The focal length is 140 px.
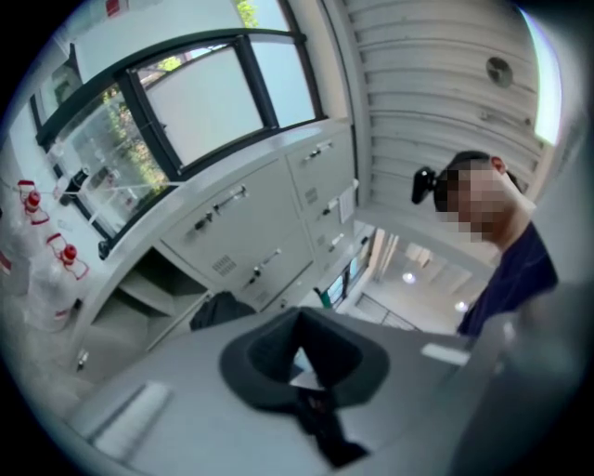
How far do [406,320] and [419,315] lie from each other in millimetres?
578

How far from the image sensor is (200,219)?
32.3 centimetres

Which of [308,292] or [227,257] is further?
[308,292]

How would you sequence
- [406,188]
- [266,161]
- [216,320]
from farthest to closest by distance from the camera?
[406,188]
[266,161]
[216,320]

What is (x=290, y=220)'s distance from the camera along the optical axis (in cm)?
55.6

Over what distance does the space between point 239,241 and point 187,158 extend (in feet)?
2.599

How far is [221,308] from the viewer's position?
0.184m

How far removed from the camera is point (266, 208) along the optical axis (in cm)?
45.8

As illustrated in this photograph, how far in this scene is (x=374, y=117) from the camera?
110.2 cm

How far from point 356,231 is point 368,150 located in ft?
4.496

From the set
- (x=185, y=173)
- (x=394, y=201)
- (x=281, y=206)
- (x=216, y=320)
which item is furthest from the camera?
(x=394, y=201)

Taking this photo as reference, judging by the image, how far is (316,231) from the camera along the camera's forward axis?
71.3 centimetres

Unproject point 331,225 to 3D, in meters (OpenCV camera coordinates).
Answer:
(0.191, -0.074, 0.792)

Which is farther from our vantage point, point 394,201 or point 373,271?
point 373,271

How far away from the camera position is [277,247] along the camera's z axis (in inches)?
22.28

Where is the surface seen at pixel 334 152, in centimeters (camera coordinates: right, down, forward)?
(16.2, -39.0, 56.4)

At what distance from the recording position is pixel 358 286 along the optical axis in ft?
17.530

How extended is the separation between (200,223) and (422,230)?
6.595 ft

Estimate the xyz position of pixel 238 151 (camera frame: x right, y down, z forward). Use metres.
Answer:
(-0.427, -0.615, 0.849)

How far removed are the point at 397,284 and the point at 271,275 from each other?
21.229 feet

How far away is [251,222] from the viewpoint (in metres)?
0.436

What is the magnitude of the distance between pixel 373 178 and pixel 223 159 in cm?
173.9
